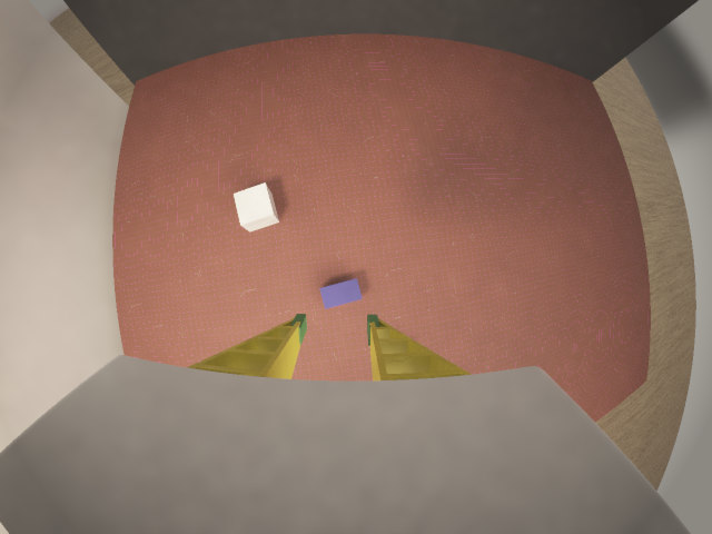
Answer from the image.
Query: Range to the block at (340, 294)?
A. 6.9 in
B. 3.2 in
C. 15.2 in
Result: C
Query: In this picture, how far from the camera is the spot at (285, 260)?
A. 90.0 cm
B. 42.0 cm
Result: B
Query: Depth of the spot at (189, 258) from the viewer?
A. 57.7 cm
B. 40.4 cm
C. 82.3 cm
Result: B
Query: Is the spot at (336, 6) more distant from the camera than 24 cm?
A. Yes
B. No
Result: A
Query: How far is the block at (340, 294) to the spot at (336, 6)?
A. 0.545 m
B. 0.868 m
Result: A
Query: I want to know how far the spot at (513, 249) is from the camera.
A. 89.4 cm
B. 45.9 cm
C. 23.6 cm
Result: B
